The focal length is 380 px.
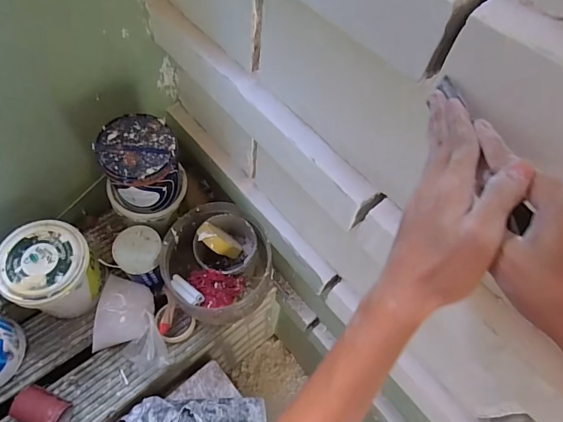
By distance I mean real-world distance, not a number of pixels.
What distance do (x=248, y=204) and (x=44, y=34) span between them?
1.593 feet

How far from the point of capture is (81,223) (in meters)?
1.03

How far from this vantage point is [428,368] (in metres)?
0.66

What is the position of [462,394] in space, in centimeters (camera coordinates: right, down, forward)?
(29.5, 29.9, 62.6)

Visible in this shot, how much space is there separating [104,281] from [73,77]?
0.48 metres

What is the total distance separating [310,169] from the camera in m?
0.57

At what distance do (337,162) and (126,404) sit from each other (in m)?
0.73

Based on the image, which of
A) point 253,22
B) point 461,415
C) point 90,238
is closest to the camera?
point 253,22

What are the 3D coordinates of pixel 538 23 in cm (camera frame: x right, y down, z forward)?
(18.0, -13.1, 26.8)

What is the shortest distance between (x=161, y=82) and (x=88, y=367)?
686 mm

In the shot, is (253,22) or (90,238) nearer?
(253,22)

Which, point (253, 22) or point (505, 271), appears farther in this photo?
point (253, 22)

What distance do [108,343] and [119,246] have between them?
234 millimetres

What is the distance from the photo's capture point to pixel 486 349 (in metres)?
0.47

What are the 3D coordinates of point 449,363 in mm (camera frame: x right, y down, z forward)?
(269, 245, 615)

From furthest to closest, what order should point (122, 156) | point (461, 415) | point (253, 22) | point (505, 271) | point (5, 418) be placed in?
1. point (5, 418)
2. point (122, 156)
3. point (461, 415)
4. point (253, 22)
5. point (505, 271)

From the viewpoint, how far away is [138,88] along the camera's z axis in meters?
0.86

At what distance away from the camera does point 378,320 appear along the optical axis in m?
0.26

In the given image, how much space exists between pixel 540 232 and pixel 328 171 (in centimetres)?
33.0

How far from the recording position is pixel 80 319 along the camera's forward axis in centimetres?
94.3

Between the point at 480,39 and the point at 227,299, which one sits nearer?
the point at 480,39

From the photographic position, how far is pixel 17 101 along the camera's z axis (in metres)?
0.72

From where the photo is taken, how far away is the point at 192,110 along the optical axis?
0.95m
